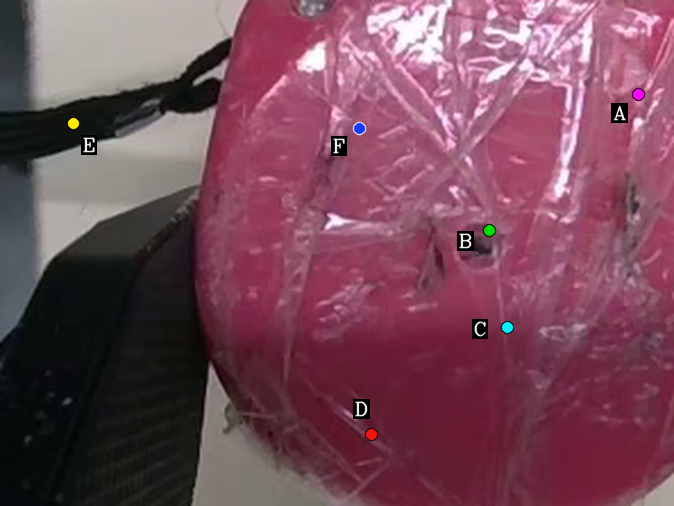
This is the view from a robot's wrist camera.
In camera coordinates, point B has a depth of 84 millimetres.
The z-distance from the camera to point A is 84 millimetres.
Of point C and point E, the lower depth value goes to point C.
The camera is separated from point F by 85 millimetres.
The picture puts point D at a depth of 86 millimetres.
